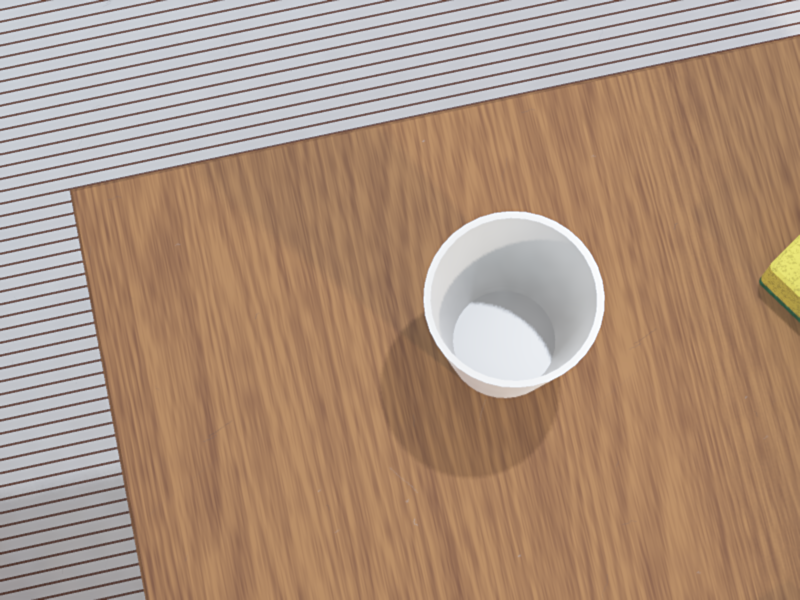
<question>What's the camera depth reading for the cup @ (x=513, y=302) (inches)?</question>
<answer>39.4 inches</answer>
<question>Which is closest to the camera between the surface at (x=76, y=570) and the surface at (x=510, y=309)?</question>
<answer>the surface at (x=510, y=309)</answer>
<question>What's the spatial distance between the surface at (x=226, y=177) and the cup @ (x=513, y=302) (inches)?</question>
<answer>6.8 inches</answer>
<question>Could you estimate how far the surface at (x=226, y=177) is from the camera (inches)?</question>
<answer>40.3 inches</answer>
